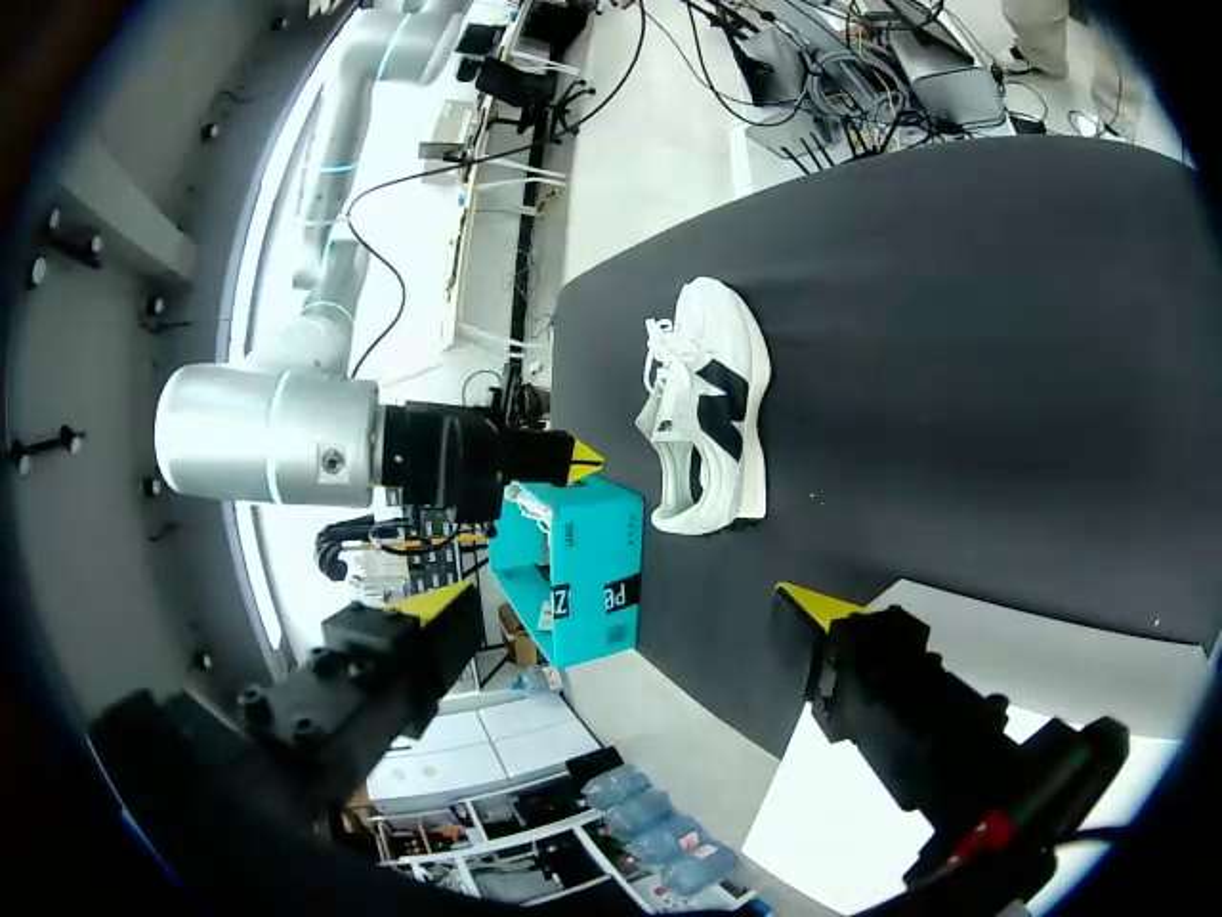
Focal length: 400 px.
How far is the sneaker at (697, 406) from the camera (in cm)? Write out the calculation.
Actual span ~ 12.2 cm
Edges: (647, 404), (759, 409)
Apparent span = sqrt((759 - 647)**2 + (409 - 404)**2) = 112 px
Depth = focal length * actual span / apparent span = 400 * 12.2 / 112 = 43.6 cm
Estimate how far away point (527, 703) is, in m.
2.923
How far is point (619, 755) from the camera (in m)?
2.310
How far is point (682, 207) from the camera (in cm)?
160.2
